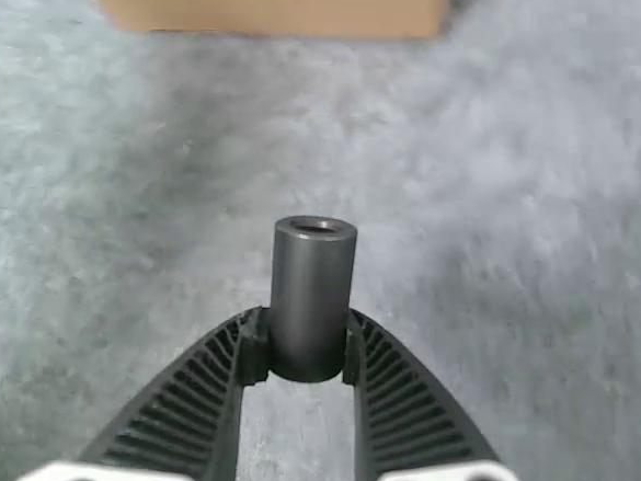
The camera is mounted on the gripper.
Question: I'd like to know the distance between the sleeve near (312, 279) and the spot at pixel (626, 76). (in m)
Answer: roughly 0.210 m

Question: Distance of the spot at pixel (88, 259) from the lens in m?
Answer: roughly 0.251 m

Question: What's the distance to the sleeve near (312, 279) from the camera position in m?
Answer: roughly 0.116 m

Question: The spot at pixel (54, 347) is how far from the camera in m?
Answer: roughly 0.238 m

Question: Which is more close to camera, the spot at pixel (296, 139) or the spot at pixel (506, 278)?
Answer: the spot at pixel (506, 278)

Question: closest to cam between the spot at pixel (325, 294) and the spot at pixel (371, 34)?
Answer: the spot at pixel (325, 294)

